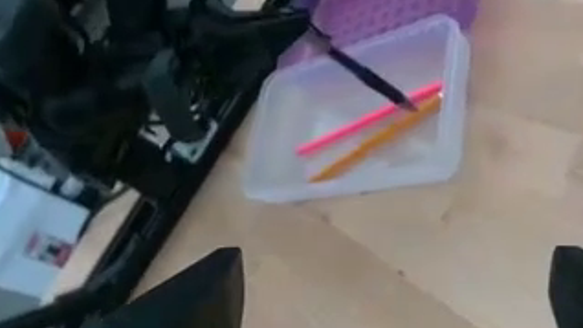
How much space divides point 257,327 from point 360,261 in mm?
112

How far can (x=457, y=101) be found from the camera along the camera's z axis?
1.410 ft

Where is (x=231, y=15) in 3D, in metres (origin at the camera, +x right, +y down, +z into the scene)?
(-0.042, -0.108, 0.438)

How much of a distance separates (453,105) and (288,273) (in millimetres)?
196

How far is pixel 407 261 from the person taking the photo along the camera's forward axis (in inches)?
16.48

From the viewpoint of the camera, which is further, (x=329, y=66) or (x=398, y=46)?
(x=329, y=66)

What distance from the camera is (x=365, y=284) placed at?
435 mm

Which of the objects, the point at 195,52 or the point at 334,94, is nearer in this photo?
the point at 195,52

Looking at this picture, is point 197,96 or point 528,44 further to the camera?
point 528,44

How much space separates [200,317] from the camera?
8.3 centimetres

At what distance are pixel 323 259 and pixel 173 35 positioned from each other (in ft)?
0.676

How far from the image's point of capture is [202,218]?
630 mm

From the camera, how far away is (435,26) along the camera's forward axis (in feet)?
1.496

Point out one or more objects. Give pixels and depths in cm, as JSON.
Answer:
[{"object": "black pen", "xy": [365, 74], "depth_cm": 47.7}, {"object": "orange pen", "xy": [387, 134], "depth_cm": 48.3}]

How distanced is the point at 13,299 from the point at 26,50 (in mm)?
2669

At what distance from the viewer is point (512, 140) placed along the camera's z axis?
1.319 ft

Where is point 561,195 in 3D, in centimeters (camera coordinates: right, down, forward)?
(17.0, 1.9, 35.8)

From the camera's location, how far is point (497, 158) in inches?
15.90
